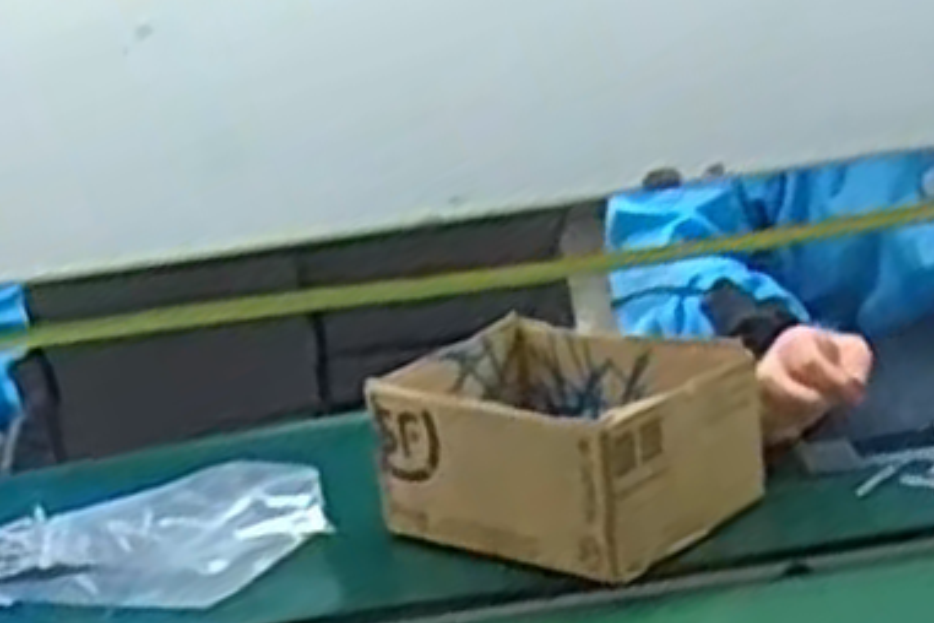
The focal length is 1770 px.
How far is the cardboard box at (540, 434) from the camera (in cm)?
113.7
